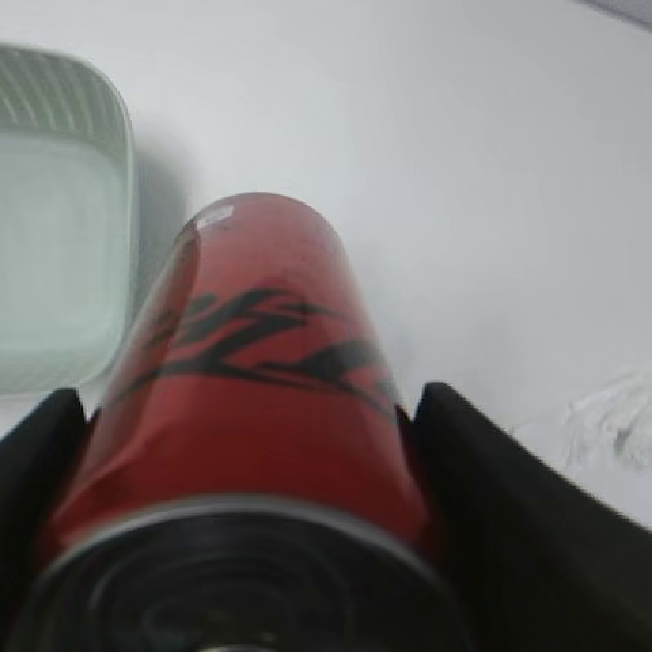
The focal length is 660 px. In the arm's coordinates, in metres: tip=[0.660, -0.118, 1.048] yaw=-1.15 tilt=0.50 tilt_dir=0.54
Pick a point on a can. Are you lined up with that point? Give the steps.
Can: pixel (239, 510)
Spot straight below the gripper: (252, 441)
Gap right in the image ≈ 0.000 m
Gap up in the image ≈ 0.001 m
Image right, in the arm's axes = (cos(yaw), sin(yaw)) = (cos(-1.15), sin(-1.15)) = (0.408, -0.913)
Image up, in the arm's axes = (-sin(yaw), cos(yaw)) = (0.913, 0.408)
Move = gap right × image right + gap up × image up = 0.000 × (0.408, -0.913) + 0.001 × (0.913, 0.408) = (0.001, 0.000) m
New position = tip + move = (0.660, -0.118) + (0.001, 0.000) = (0.661, -0.118) m
Distance to move = √(0.001² + 0.000²) = 0.001 m
Lined up (within 0.02 m)? 0.001 < 0.02, so yes
